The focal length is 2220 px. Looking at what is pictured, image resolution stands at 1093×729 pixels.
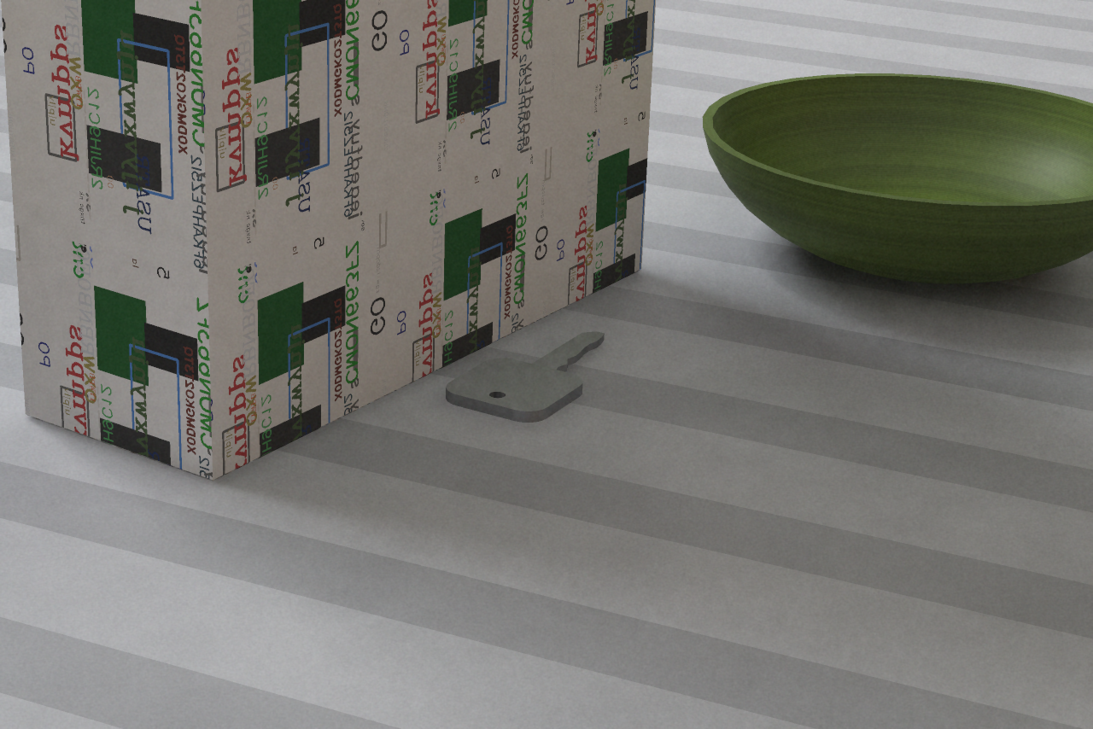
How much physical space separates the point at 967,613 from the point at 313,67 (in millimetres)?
183

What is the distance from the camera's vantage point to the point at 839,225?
1.972 feet

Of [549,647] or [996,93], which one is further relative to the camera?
[996,93]

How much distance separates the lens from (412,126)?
1.722 ft

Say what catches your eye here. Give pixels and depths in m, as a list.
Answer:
- bowl (914, 160): 0.702 m

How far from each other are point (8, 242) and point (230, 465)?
6.84 inches

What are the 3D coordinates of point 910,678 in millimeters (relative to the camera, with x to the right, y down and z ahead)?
(70, 60, 425)

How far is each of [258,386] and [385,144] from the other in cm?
6.5

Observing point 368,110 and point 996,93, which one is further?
point 996,93

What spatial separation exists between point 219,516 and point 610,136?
178 millimetres

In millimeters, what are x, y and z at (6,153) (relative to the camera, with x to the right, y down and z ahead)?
(-175, -68, 719)

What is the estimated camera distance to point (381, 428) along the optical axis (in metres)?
0.53

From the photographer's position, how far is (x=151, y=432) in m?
0.50

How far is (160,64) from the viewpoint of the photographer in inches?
18.31

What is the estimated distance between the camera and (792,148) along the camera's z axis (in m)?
0.69

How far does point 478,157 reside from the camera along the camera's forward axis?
55.1 centimetres

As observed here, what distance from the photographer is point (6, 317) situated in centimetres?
58.4

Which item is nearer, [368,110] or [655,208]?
[368,110]
